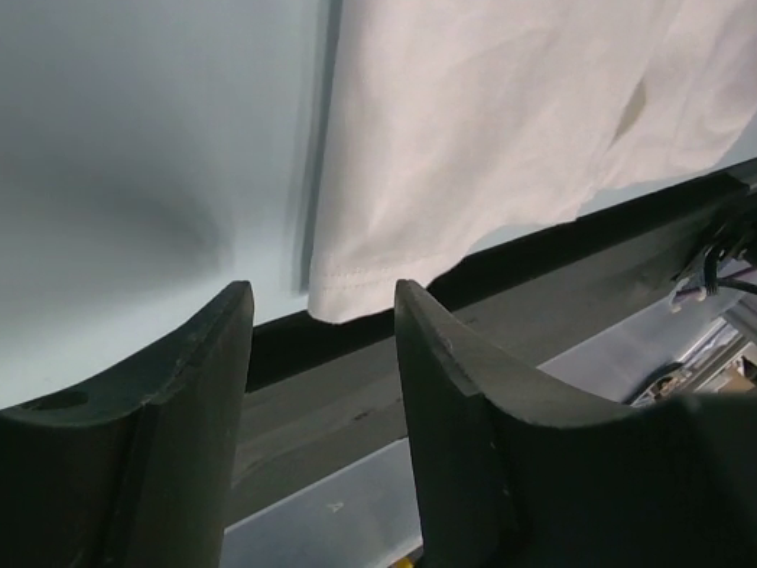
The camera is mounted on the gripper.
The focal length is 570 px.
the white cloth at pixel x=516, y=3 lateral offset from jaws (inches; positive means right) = 1.9
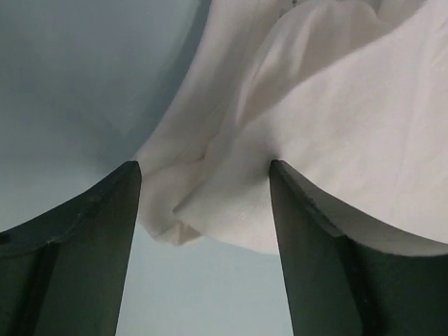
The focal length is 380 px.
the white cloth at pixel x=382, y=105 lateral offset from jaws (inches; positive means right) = 2.6
